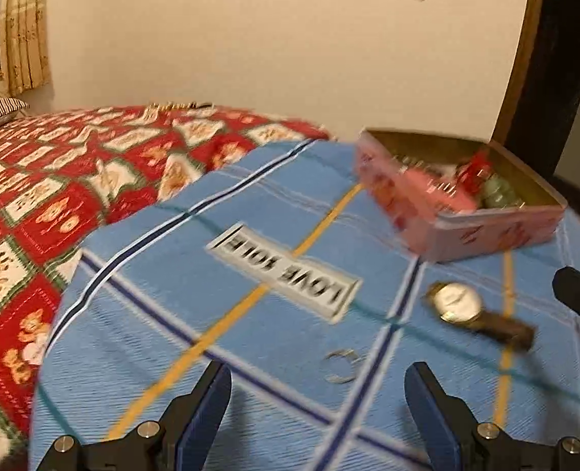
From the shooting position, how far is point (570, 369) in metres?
0.137

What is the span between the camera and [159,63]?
148.0 cm

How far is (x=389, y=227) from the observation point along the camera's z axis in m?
0.253

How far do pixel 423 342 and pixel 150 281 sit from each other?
16.4 centimetres

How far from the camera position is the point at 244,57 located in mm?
1327

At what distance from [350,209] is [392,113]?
115.8 centimetres

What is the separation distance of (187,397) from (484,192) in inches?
11.82

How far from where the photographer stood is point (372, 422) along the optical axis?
0.399 ft

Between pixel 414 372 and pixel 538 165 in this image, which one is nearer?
pixel 414 372

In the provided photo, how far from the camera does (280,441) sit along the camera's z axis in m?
0.112

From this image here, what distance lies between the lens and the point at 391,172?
248mm

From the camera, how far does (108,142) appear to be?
1.309 feet

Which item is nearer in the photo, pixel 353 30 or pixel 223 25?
pixel 353 30

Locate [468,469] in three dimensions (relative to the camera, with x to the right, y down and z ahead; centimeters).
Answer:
(4.3, 5.5, 5.1)

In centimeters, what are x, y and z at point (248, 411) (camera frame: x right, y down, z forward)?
(-2.0, 7.7, 12.2)

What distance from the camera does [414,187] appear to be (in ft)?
0.725

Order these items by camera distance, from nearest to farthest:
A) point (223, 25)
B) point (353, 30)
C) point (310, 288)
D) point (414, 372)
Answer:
point (414, 372) < point (310, 288) < point (353, 30) < point (223, 25)

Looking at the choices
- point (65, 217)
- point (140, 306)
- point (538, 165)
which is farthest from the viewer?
point (538, 165)

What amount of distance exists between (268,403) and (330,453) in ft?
0.119

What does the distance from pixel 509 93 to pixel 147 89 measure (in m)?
1.855

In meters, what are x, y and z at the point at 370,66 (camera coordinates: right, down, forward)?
(0.315, -0.727, 1.154)

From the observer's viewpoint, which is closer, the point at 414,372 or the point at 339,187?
the point at 414,372

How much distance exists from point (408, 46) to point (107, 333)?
53.01 inches
